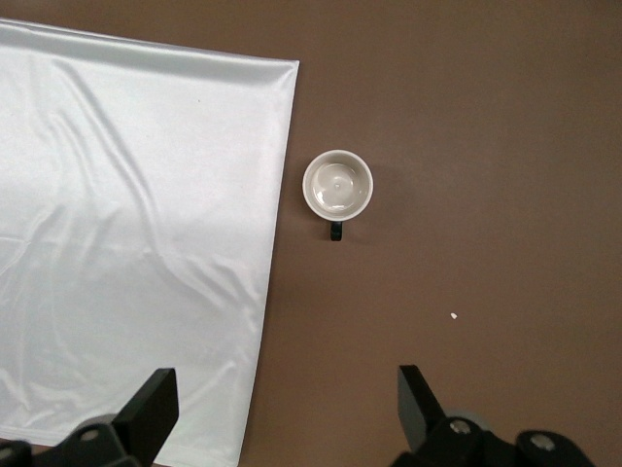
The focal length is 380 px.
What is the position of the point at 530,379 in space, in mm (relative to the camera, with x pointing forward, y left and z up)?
(605, -352, -235)

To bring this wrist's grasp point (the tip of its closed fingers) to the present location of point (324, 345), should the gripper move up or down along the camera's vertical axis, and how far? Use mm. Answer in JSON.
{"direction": "down", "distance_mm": 123}

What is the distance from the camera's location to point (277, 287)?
617 millimetres

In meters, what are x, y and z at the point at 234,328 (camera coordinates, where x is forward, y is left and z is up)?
(0.625, 0.131, -0.155)

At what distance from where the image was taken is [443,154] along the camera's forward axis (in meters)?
0.578

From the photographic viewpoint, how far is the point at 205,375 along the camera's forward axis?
0.638 metres

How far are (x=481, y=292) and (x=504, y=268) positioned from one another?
5.2 centimetres

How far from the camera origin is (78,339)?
646 mm

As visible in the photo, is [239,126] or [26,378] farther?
[26,378]

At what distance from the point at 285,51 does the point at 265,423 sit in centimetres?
61.2

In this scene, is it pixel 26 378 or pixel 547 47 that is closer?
pixel 547 47

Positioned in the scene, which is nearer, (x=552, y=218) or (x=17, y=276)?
(x=552, y=218)

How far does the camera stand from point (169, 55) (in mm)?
584

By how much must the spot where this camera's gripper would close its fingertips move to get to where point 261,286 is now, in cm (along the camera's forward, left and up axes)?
(45.2, 7.3, -2.4)

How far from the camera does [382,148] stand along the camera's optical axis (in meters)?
0.583

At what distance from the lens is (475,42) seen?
55.7cm

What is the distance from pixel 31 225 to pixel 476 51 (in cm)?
76.8

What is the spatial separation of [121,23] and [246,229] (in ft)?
1.237

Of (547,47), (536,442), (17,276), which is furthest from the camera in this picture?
(17,276)

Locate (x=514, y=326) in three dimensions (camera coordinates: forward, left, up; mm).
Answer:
(598, -322, -146)

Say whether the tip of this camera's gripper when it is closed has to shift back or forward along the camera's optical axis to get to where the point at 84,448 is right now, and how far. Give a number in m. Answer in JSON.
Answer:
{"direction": "back", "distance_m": 0.066}

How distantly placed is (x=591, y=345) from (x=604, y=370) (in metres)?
0.046

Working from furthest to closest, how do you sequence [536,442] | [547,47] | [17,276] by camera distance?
[17,276], [547,47], [536,442]

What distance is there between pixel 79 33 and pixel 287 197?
0.418 metres

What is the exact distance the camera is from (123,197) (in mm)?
613

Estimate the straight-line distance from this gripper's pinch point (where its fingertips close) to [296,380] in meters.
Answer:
0.503

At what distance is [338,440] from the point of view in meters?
0.638
